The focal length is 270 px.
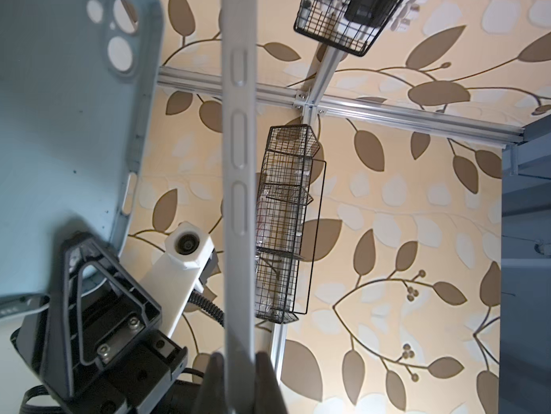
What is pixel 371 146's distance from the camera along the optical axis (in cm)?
74.6

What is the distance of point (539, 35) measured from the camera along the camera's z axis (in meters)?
0.515

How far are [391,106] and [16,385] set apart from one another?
3.001 ft

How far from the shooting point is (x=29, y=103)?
0.083 metres

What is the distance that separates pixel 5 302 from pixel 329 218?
2.123ft

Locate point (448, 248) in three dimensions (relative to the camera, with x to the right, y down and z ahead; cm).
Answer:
(42.4, 9.9, 72.5)

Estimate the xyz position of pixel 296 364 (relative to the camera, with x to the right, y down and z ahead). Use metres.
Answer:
(0.047, 0.346, 0.622)

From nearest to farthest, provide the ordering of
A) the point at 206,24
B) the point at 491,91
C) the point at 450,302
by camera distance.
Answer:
the point at 206,24 < the point at 491,91 < the point at 450,302

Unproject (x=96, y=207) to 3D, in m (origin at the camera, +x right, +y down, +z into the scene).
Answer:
(-0.094, 0.000, 0.127)

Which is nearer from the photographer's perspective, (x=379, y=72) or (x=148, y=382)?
(x=148, y=382)

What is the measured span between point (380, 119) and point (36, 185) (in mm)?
775

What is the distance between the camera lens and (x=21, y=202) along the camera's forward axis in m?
0.092

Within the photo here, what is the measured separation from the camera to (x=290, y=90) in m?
0.710

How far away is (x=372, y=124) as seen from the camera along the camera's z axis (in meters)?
0.757

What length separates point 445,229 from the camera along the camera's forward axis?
73.3cm

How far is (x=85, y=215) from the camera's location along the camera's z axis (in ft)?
0.403

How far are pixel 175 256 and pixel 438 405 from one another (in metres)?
0.746

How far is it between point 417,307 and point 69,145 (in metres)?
0.765

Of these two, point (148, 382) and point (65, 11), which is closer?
point (65, 11)

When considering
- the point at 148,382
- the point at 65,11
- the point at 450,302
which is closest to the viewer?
the point at 65,11

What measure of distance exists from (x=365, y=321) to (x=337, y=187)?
1.021ft

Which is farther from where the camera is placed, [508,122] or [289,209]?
[508,122]

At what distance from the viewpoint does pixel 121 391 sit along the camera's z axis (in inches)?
5.25
